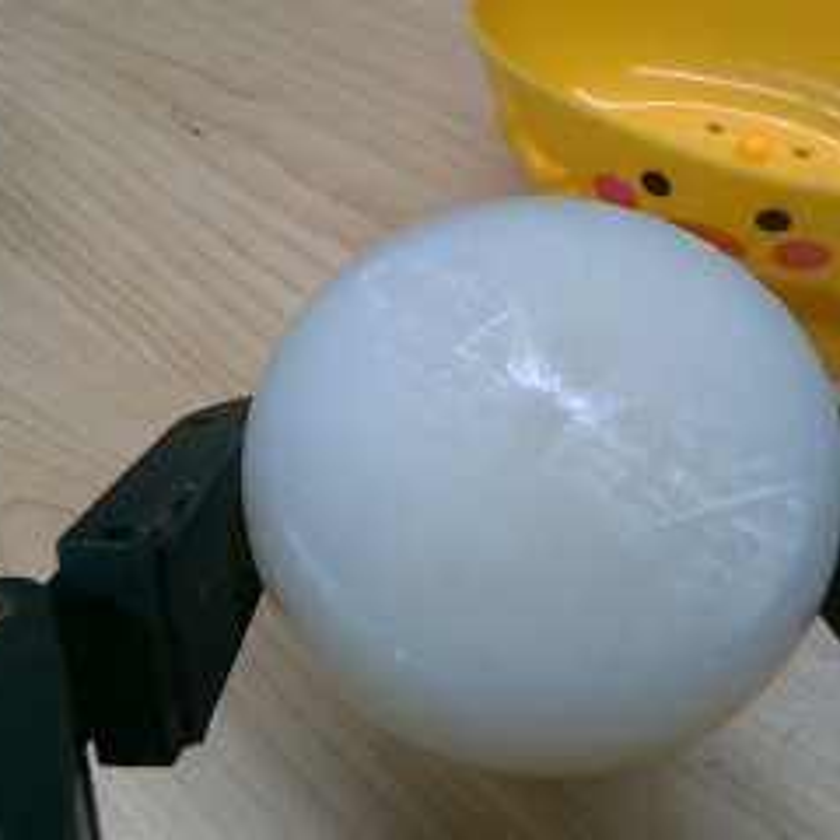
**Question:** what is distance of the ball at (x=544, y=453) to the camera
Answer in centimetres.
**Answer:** Approx. 7.1 cm

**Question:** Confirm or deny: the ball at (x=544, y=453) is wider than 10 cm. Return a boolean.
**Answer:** False

